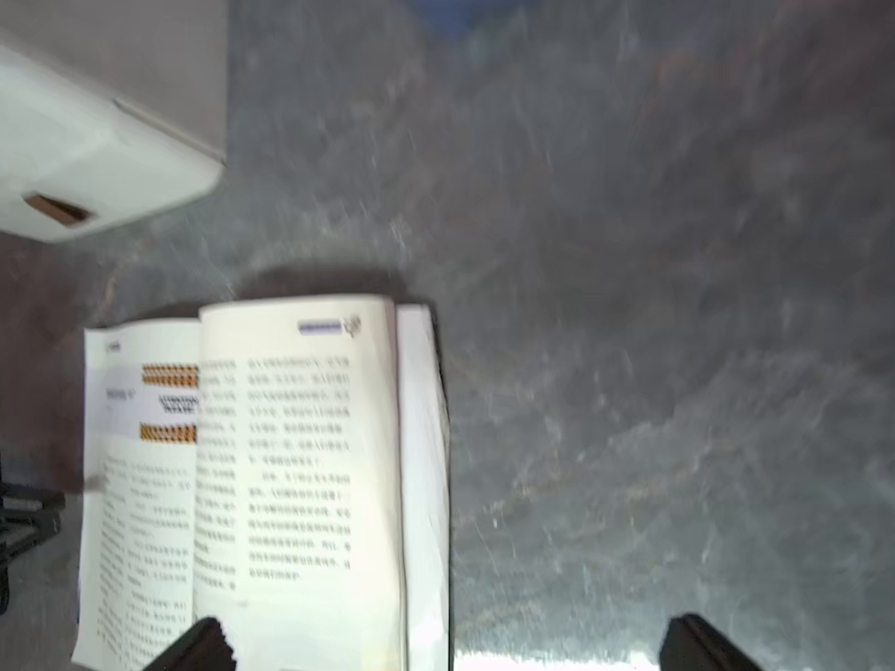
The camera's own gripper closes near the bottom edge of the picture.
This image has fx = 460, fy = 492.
Q: tcp to the book along the approach axis, how far
[cm] Digits only.
A: 16.2
Q: How far to the side of the end effector does the book lie, in cm?
A: left 10.5
